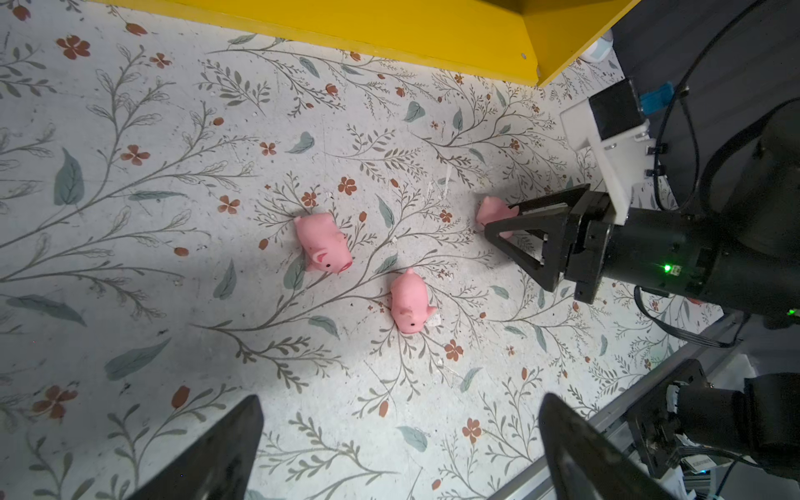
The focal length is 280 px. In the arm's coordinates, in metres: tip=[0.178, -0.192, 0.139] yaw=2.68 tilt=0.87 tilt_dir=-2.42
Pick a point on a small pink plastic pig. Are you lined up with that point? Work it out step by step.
Small pink plastic pig: at (323, 242)
Going straight down, the gripper lands at: (324, 380)
Error right in the picture ≈ -0.014 m
Error up in the picture ≈ 0.087 m
Picture right, in the arm's axes = (cos(yaw), sin(yaw)) = (cos(2.68), sin(2.68)) = (-0.895, 0.445)
Picture up, in the arm's axes = (-sin(yaw), cos(yaw)) = (-0.445, -0.895)
Move = error right * picture right + error up * picture up = -0.014 * (-0.895, 0.445) + 0.087 * (-0.445, -0.895) = (-0.026, -0.084) m
New position = tip + move = (0.178, -0.192) + (-0.026, -0.084) = (0.152, -0.276) m
Length of the move = sqrt((-0.026)^2 + (-0.084)^2) = 0.088 m
Lined up (within 0.02 m)? 0.088 >= 0.02, so no
